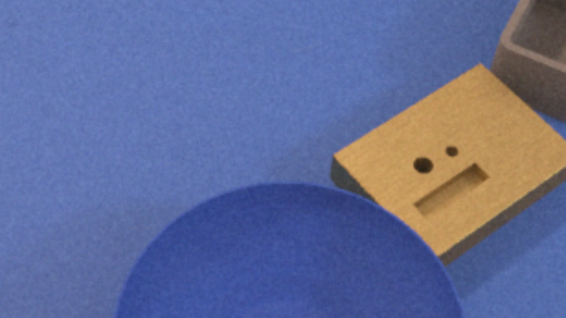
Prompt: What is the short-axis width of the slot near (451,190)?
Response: ~1.2 centimeters.

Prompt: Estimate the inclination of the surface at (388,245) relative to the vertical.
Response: ~40°.

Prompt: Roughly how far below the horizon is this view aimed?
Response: ~56°.

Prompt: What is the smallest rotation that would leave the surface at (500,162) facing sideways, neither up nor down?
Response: ~90°.

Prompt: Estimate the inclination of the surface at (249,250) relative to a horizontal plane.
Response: ~34°.

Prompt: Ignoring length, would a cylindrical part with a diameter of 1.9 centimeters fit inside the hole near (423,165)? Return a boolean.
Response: False

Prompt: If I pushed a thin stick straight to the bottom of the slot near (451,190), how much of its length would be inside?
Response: ~0.8 centimeters.

